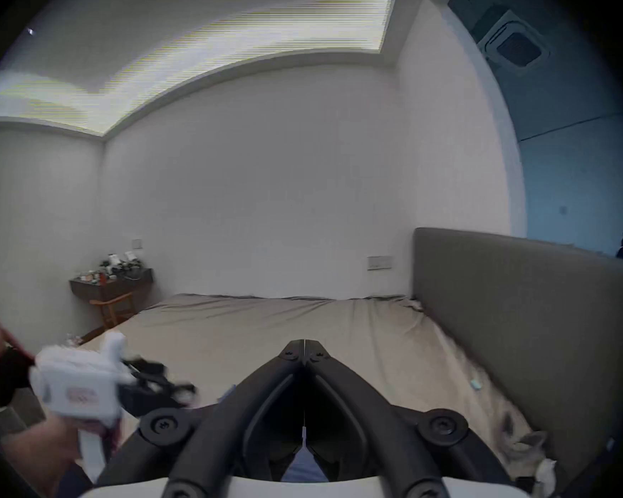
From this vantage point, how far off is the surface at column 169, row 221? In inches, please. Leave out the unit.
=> 56.9
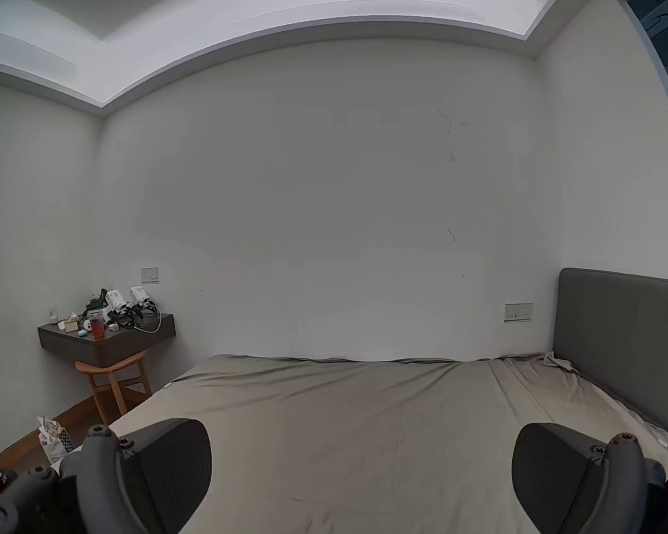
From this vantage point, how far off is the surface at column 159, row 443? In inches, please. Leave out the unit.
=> 2.5
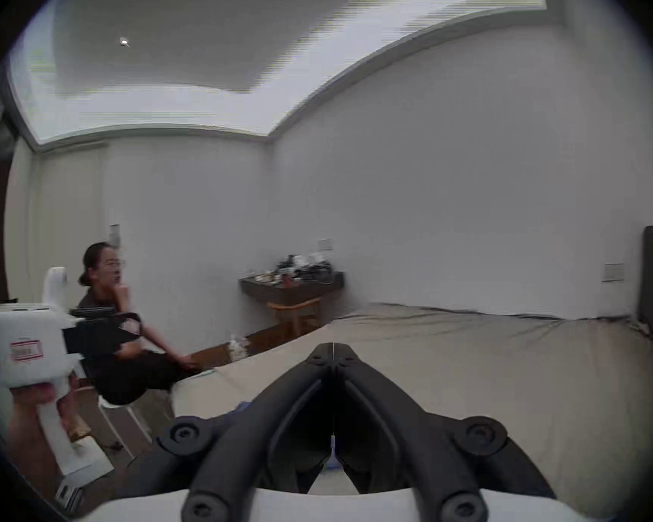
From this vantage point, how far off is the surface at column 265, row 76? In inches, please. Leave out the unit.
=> 54.7
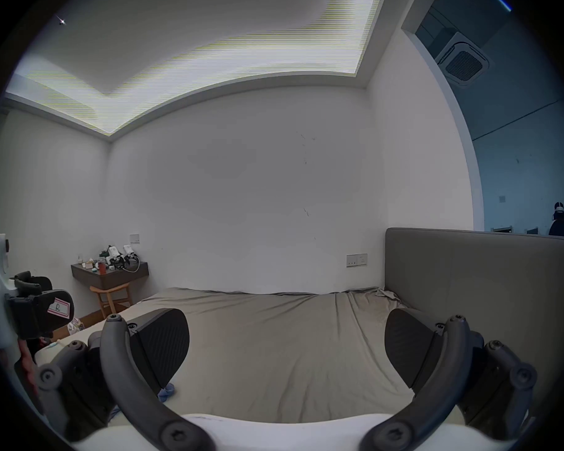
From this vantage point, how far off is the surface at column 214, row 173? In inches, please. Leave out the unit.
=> 54.5
